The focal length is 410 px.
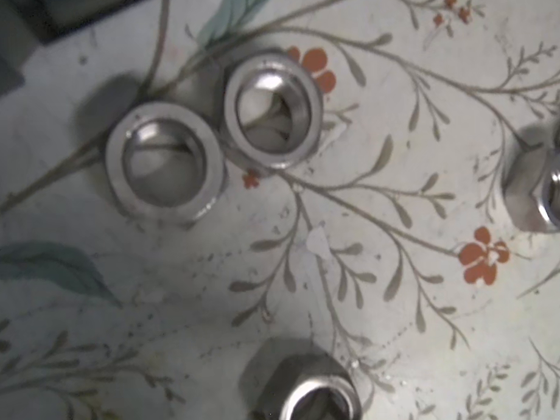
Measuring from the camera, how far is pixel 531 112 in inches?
5.18

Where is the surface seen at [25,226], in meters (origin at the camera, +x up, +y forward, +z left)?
(-0.004, 0.091, 0.054)

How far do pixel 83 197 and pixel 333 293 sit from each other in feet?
0.22

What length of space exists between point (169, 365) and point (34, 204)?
46mm

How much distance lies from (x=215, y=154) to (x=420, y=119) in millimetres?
63

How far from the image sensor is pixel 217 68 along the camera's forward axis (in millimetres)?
103

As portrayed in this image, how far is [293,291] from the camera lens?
109 millimetres

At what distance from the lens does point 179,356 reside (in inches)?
3.97

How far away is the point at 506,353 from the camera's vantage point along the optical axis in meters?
0.13

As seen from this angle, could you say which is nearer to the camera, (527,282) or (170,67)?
(170,67)

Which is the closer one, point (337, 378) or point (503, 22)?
point (337, 378)

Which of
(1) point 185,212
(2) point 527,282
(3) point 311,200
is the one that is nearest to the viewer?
(1) point 185,212

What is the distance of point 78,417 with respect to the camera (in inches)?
3.71

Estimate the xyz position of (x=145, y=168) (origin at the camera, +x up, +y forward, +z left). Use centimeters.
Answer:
(0.8, 9.5, 3.0)

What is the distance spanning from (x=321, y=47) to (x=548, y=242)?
9.8 centimetres

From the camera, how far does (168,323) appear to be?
0.10 metres

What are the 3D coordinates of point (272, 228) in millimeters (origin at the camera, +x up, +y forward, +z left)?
(-5, 107, 2)

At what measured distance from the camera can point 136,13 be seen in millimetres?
97

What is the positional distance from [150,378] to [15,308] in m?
0.03

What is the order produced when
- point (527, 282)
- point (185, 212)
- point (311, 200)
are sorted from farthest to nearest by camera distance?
point (527, 282) → point (311, 200) → point (185, 212)

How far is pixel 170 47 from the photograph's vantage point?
100 mm

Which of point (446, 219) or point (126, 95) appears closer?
point (126, 95)
